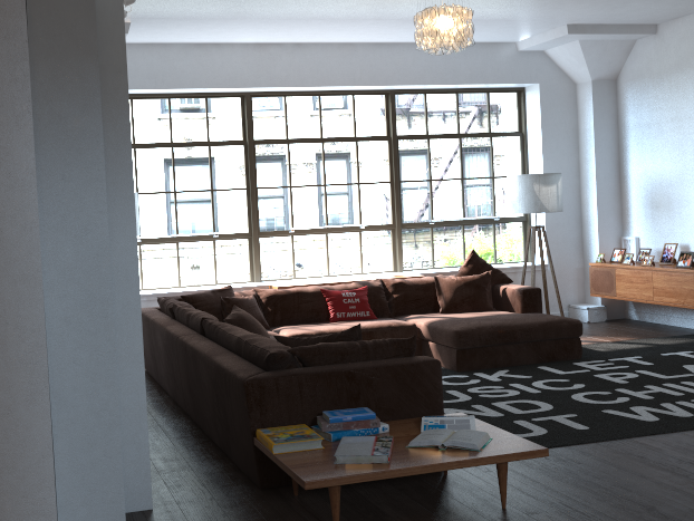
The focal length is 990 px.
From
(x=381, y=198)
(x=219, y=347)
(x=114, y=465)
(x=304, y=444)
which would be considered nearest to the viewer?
(x=114, y=465)

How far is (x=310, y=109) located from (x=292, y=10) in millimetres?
2151

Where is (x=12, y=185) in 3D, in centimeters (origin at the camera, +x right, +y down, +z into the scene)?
(-86, -19, 250)

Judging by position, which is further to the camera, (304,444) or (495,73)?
(495,73)

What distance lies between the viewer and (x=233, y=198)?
994 cm

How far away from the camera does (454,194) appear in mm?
10742

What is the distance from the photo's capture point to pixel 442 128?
35.1 ft

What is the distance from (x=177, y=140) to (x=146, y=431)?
5623 mm

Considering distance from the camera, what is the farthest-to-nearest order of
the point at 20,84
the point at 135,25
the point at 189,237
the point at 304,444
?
the point at 189,237
the point at 135,25
the point at 304,444
the point at 20,84

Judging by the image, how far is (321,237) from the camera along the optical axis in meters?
10.3

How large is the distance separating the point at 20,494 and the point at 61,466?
4.32ft

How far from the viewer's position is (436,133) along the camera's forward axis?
10.7 meters

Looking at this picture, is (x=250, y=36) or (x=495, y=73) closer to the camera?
(x=250, y=36)

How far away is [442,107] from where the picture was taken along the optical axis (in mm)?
10692

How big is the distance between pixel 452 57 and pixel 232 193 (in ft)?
8.83

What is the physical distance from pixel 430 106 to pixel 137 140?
315 centimetres

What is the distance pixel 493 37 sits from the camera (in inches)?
397

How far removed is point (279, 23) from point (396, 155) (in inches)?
91.3

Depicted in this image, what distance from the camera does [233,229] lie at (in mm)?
9952

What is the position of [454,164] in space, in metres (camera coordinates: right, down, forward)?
(1.16, -1.04, 10.72)

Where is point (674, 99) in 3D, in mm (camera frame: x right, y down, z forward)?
(3180, -1565, 9734)

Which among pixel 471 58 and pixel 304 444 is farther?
pixel 471 58

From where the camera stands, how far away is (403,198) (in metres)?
10.5
